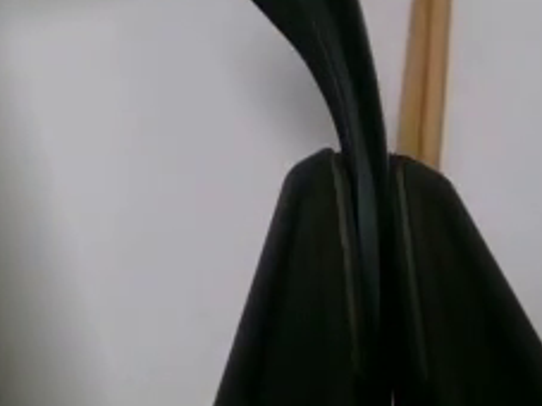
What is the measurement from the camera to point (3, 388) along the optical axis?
9.13 inches

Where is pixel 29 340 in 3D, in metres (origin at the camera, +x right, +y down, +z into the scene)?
(-0.071, 0.040, 0.234)

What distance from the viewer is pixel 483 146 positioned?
0.241m

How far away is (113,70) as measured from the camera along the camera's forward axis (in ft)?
0.811

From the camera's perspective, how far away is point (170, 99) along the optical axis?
0.804 feet

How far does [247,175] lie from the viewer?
0.786 ft

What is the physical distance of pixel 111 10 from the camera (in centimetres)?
25.0

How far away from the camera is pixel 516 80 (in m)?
0.241

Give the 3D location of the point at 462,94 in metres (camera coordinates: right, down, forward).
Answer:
(0.060, -0.034, 0.243)

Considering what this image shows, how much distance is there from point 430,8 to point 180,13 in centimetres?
7.9

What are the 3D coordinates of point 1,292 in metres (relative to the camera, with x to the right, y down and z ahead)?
(-0.080, 0.027, 0.237)

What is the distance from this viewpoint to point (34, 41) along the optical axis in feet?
0.819

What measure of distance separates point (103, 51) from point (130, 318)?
0.084 m

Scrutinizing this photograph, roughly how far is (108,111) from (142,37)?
2.6 centimetres

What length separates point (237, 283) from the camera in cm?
23.4
